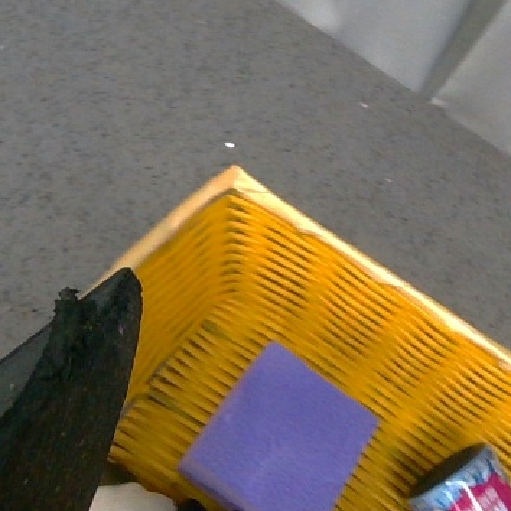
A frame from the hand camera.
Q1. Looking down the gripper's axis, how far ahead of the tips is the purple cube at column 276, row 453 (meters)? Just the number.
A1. 0.065

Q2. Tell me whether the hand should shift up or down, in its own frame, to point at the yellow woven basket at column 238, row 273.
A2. down

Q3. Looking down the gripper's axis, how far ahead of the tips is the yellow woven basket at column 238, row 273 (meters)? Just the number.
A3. 0.172

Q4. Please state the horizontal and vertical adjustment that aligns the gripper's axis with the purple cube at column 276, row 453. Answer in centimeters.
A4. 2.8 to the left; 14.0 down

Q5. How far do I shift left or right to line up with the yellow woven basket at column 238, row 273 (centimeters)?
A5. 5.6 to the left

